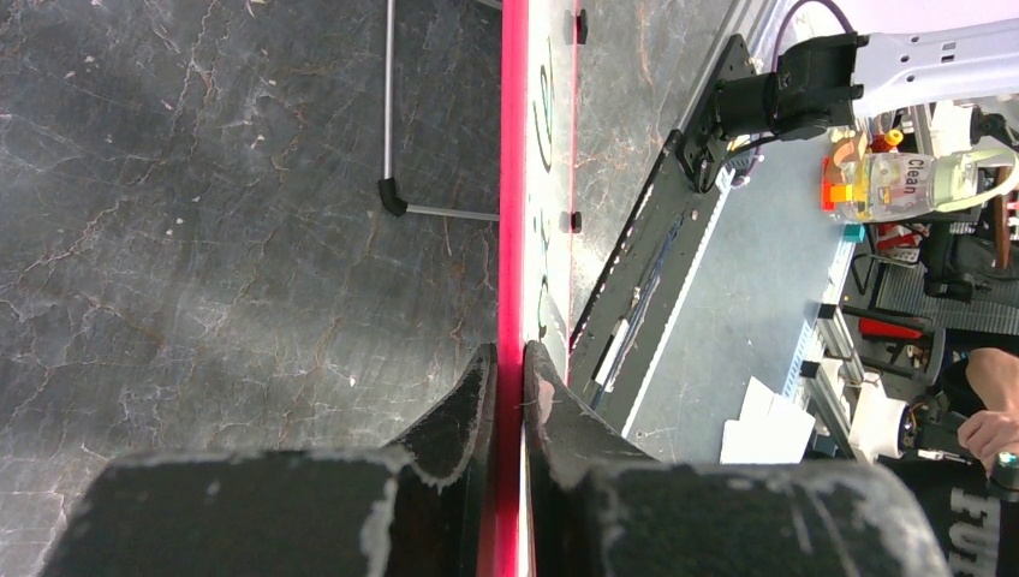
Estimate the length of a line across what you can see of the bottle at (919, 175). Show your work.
Real size ~ 9.6 cm
Edge pixels: (919, 154), (921, 214)
Size in pixels = sqrt((921 - 919)**2 + (214 - 154)**2) = 60 px
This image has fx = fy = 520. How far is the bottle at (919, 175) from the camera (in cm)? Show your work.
Depth = focal length * real size / size in pixels = 520 * 9.6 / 60 = 83.2 cm
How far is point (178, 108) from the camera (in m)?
0.25
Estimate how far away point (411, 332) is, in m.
0.35
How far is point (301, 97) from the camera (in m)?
0.29
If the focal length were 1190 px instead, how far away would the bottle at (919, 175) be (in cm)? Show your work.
Depth = focal length * real size / size in pixels = 1190 * 9.6 / 60 = 190.4 cm
